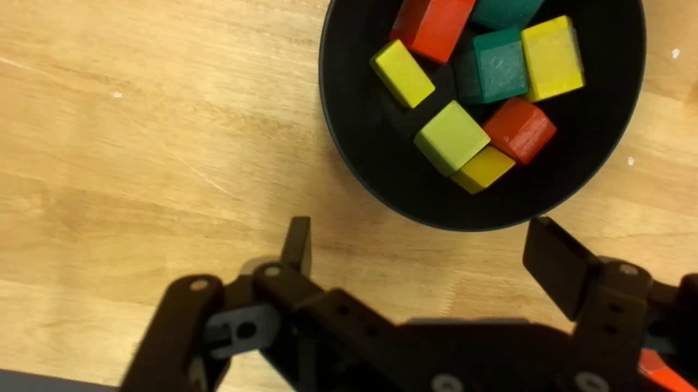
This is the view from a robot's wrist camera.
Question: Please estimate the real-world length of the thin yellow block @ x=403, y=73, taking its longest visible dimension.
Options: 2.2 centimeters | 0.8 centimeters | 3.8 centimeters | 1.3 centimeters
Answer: 3.8 centimeters

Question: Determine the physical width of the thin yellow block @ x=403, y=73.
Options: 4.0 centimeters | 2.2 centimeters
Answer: 2.2 centimeters

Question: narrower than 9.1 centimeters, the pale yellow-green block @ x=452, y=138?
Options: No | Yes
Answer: Yes

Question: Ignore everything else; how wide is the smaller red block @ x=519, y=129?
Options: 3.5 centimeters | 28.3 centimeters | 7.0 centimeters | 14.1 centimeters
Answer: 3.5 centimeters

